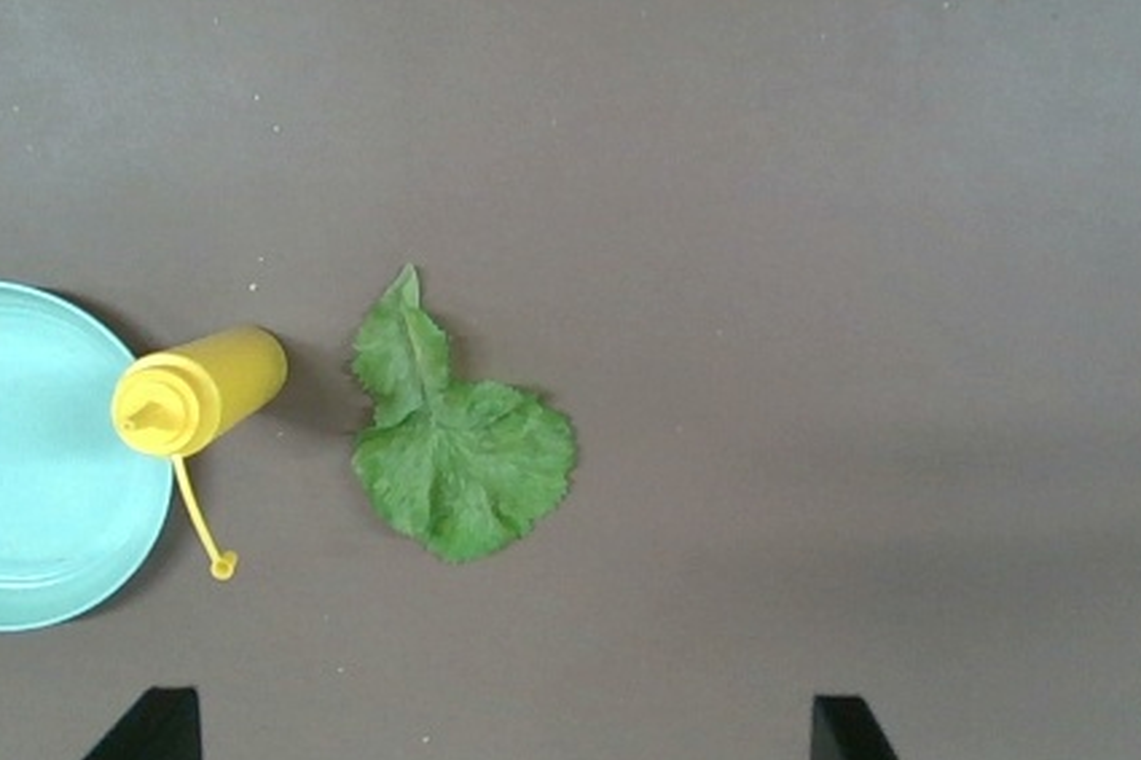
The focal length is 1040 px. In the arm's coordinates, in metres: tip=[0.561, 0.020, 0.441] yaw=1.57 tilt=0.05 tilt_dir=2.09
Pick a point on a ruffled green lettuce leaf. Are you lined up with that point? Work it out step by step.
Ruffled green lettuce leaf: pixel (449, 449)
Where the gripper would land: (528, 372)
Error right in the picture ≈ -0.045 m
Error up in the picture ≈ -0.042 m
Picture right, in the arm's axes = (cos(yaw), sin(yaw)) = (cos(1.57), sin(1.57)) = (0.001, 1.000)
Picture up, in the arm's axes = (-sin(yaw), cos(yaw)) = (-1.000, 0.001)
Move = error right × picture right + error up × picture up = -0.045 × (0.001, 1.000) + (-0.042) × (-1.000, 0.001) = (0.042, -0.045) m
Goal = tip + move = (0.561, 0.020) + (0.042, -0.045) = (0.603, -0.025) m
Length of the move = √(0.042² + (-0.045)²) = 0.062 m
Lined up (within 0.02 m)? 0.062 ≥ 0.02, so no
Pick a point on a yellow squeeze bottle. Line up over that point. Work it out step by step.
Yellow squeeze bottle: pixel (202, 390)
Where the gripper would land: (528, 372)
Error right in the picture ≈ -0.142 m
Error up in the picture ≈ 0.013 m
Picture right, in the arm's axes = (cos(yaw), sin(yaw)) = (cos(1.57), sin(1.57)) = (0.001, 1.000)
Picture up, in the arm's axes = (-sin(yaw), cos(yaw)) = (-1.000, 0.001)
Move = error right × picture right + error up × picture up = -0.142 × (0.001, 1.000) + 0.013 × (-1.000, 0.001) = (-0.013, -0.142) m
Goal = tip + move = (0.561, 0.020) + (-0.013, -0.142) = (0.548, -0.122) m
Length of the move = √((-0.013)² + (-0.142)²) = 0.143 m
Lined up before moving (within 0.02 m)? 0.143 ≥ 0.02, so no
